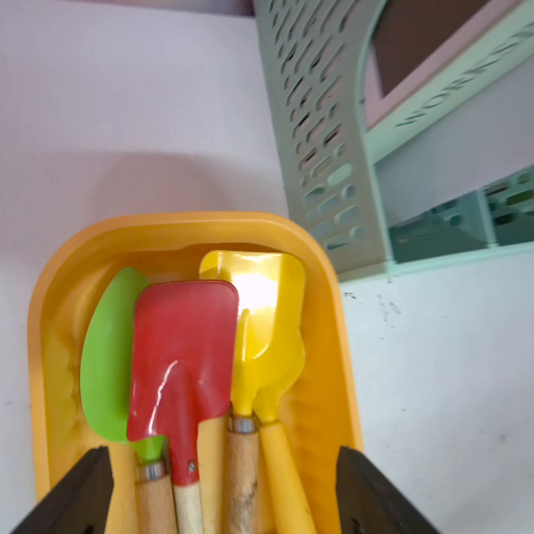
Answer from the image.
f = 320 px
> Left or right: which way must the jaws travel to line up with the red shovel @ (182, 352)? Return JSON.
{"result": "left"}
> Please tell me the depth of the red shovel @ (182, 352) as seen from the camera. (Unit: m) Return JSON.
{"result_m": 0.185}
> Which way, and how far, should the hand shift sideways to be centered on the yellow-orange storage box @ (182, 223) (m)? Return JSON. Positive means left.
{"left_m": 0.020}
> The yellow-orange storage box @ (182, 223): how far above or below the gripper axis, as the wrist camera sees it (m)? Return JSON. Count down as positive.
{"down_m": -0.038}
